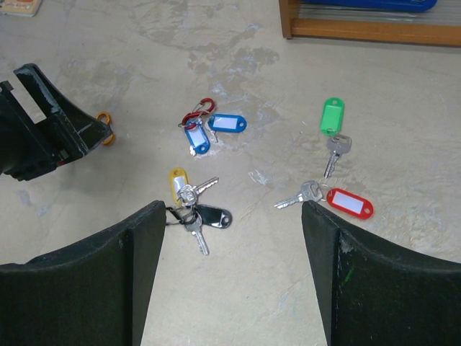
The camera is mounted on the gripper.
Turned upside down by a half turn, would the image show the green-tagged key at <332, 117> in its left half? Yes.
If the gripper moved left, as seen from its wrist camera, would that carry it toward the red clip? Yes.
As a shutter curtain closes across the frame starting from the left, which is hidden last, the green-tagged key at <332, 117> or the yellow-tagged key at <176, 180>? The green-tagged key.
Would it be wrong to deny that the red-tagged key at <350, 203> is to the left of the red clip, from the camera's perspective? No.
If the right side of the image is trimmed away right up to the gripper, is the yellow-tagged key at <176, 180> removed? No.
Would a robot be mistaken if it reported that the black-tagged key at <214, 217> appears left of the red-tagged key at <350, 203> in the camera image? No.
